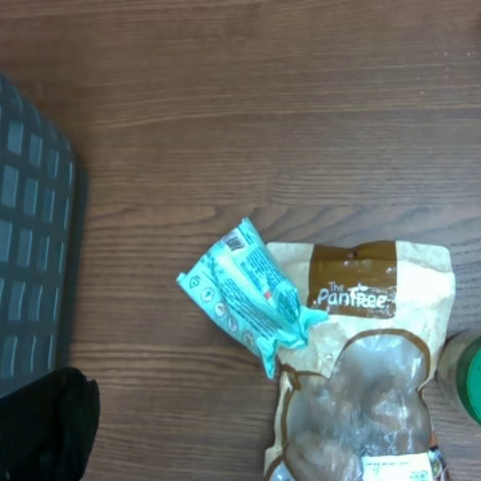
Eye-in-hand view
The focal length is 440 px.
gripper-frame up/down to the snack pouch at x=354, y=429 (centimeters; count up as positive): -18.5
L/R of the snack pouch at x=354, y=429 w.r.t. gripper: right
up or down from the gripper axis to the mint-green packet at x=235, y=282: down
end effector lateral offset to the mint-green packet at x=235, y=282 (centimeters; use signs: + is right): -4.8
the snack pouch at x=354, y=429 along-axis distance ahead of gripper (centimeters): 14.8
